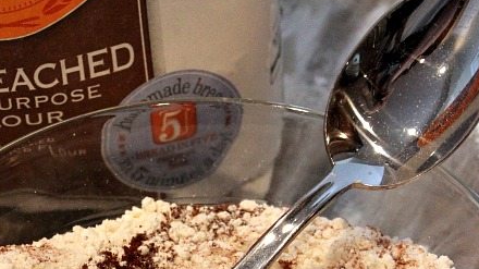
The 3D distance between the metal spoon at [382, 122] and the blue label at [172, 131] comes to 6.4 centimeters.
Looking through the camera, the metal spoon at [382, 122] is about 46.1 centimeters away.
From the viewpoint of this photo, the blue label at [172, 131] is 48.5 centimeters away.
The distance from the camera to point [198, 28] is 47.9 centimeters.
Point [28, 148] lies at a distance from point [410, 10] of about 11.6 centimeters.
